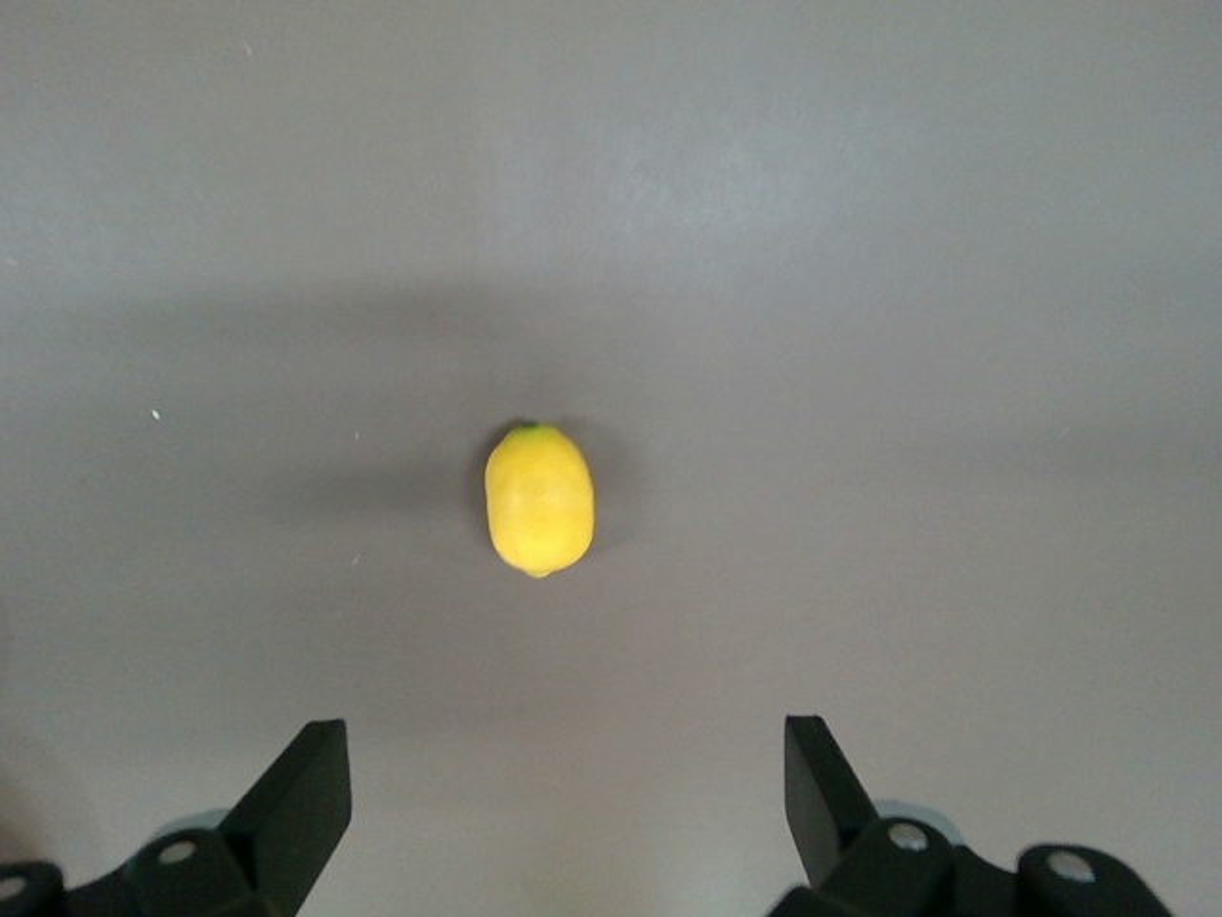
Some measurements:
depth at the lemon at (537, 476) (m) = 0.401
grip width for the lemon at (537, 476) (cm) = 5.8
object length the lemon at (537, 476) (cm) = 8.6
